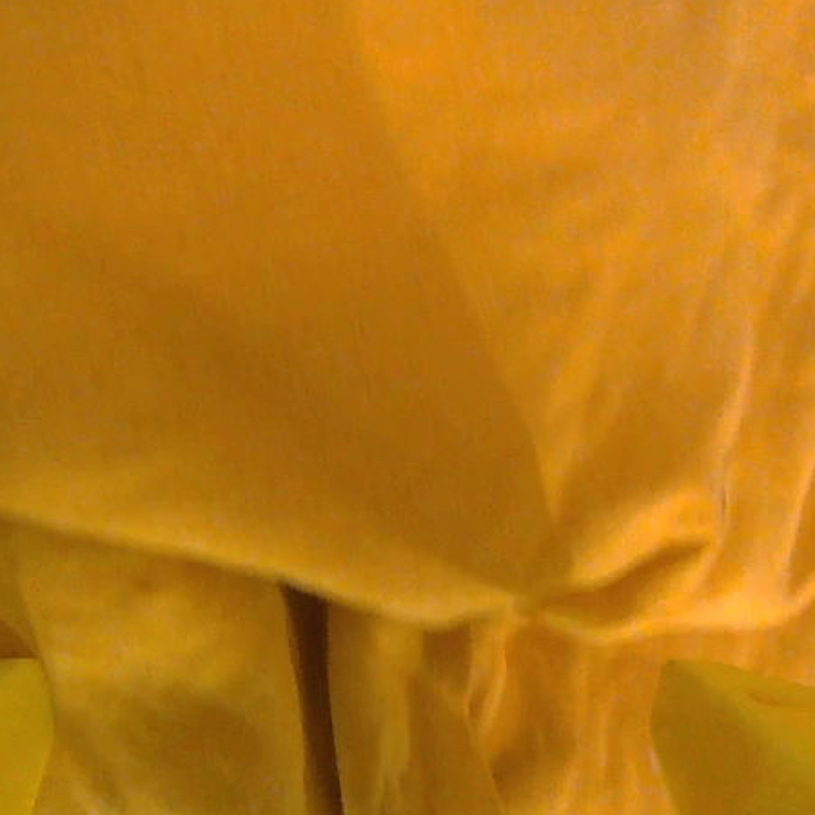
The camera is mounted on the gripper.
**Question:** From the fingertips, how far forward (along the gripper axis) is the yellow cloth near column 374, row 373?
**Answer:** About 1.4 centimetres, forward only.

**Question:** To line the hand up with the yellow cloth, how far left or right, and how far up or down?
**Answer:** 0.3 centimetres to the right and 4.0 centimetres up in the gripper's own frame.

